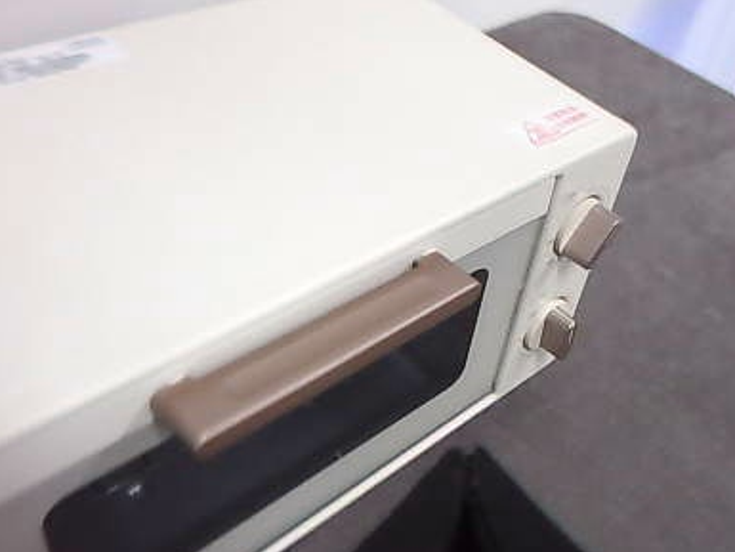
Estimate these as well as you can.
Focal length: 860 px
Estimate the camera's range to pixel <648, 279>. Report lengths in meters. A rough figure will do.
Approximately 0.67 meters.
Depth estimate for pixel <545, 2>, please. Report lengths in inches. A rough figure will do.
Approximately 40 inches.
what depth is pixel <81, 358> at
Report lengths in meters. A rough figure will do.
Approximately 0.29 meters.
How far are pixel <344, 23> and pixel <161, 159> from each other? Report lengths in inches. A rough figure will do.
Approximately 6 inches.
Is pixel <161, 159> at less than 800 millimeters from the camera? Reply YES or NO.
YES.
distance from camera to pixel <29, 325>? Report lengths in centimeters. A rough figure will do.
Approximately 30 centimeters.
